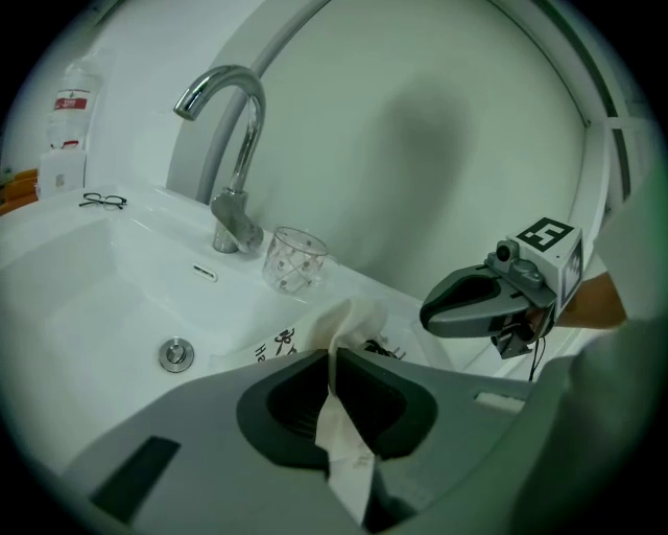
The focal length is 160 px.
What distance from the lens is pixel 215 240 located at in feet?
0.80

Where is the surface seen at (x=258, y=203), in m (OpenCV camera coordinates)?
(-0.223, -0.192, 0.419)

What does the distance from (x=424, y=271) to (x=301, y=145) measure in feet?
1.73

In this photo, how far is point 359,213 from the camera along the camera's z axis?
1.382 feet

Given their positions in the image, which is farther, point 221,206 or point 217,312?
point 217,312

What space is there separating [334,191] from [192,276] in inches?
14.94

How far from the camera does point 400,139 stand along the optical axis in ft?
1.10

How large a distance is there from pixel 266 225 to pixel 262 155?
0.20 metres

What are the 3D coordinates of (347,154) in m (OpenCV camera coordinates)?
(0.034, -0.302, 0.361)

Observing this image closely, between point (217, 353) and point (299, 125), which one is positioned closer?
point (217, 353)

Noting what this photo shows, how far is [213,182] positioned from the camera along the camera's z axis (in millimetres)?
389

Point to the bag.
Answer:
(350, 320)

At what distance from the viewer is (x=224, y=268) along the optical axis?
9.04 inches

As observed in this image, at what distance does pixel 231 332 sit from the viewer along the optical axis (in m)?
0.23

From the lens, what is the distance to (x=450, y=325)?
0.12 metres

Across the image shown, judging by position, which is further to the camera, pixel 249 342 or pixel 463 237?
pixel 463 237

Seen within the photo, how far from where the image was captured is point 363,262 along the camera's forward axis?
476 millimetres

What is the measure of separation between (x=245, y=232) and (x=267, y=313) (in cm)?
12.9
